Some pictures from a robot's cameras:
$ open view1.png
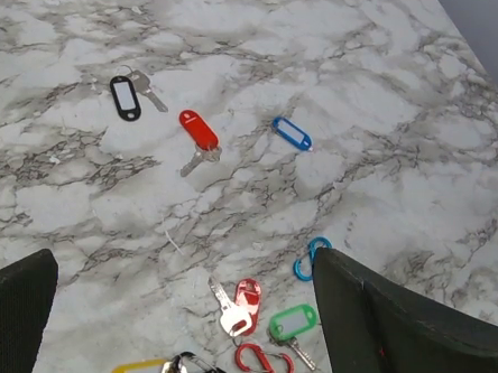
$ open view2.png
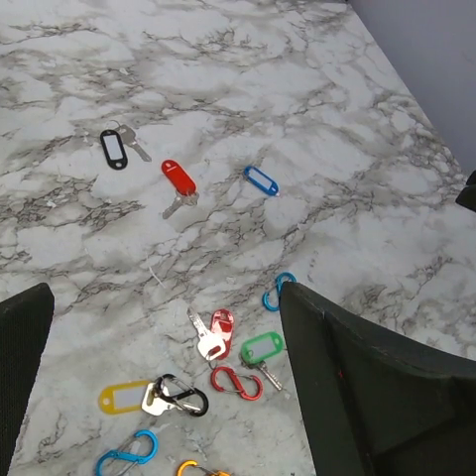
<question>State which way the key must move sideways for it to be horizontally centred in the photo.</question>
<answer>right</answer>
